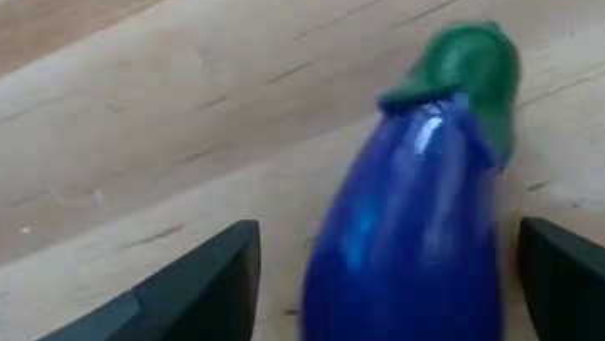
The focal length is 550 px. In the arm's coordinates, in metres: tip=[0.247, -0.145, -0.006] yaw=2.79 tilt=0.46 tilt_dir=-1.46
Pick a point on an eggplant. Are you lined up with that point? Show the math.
Eggplant: pixel (410, 272)
Spot straight below the gripper: (395, 242)
Error right in the picture ≈ 0.006 m
Error up in the picture ≈ -0.001 m
Picture right, in the arm's axes = (cos(yaw), sin(yaw)) = (cos(2.79), sin(2.79)) = (-0.939, 0.344)
Picture up, in the arm's axes = (-sin(yaw), cos(yaw)) = (-0.344, -0.939)
Move = error right × picture right + error up × picture up = 0.006 × (-0.939, 0.344) + (-0.001) × (-0.344, -0.939) = (-0.005, 0.003) m
Goal = tip + move = (0.247, -0.145) + (-0.005, 0.003) = (0.242, -0.142) m
Length of the move = √((-0.005)² + 0.003²) = 0.006 m
Lined up (within 0.02 m)? 0.006 < 0.02, so yes
